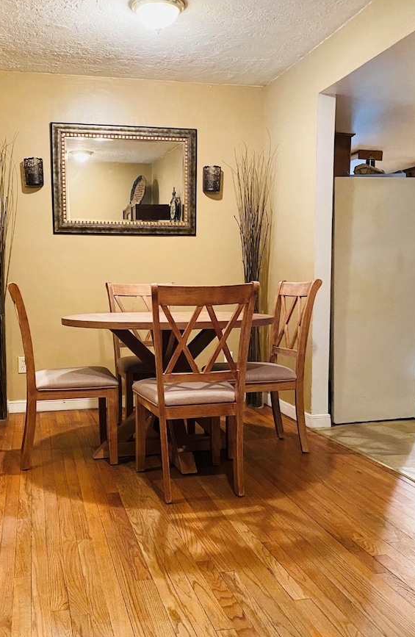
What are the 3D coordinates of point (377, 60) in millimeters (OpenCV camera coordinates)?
(885, -1343, 3326)

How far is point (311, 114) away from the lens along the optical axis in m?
4.05

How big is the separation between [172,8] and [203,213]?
1736mm

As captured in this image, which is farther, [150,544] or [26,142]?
[26,142]

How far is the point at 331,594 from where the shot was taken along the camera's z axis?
1.92 m

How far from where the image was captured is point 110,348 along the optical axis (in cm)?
472

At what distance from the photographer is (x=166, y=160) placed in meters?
4.69

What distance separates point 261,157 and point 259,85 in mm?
536

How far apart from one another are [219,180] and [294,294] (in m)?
1.48

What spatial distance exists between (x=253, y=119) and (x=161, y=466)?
2.86 meters

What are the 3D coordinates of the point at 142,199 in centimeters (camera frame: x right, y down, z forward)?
(-48, -87, 465)

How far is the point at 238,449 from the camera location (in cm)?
279

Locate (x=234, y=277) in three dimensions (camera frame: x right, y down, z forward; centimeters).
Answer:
(21, -32, 492)

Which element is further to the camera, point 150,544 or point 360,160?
point 360,160

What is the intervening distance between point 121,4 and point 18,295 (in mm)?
1622

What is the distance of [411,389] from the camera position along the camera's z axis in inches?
166

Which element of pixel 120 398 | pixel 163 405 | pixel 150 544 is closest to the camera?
pixel 150 544

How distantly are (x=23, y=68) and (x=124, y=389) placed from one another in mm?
2363

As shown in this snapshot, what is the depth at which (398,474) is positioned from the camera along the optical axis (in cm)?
310

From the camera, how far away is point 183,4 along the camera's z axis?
332 centimetres

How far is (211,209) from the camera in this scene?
483 centimetres

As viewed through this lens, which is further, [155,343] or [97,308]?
[97,308]

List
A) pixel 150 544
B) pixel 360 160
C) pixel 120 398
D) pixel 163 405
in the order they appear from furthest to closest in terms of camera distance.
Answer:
pixel 360 160 > pixel 120 398 > pixel 163 405 > pixel 150 544
